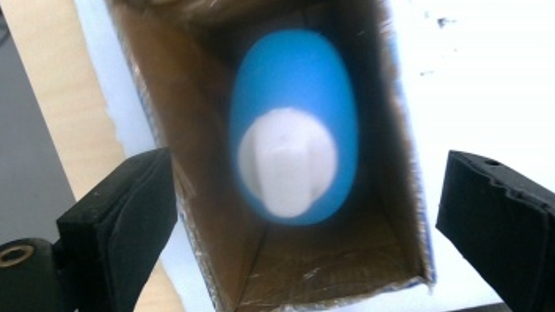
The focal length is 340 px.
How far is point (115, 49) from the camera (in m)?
0.315
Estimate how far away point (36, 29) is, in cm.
33.4
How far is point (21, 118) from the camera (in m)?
1.047
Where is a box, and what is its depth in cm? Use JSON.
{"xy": [197, 5], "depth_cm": 19.0}
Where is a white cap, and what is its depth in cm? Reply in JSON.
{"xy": [286, 152], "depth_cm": 10.6}
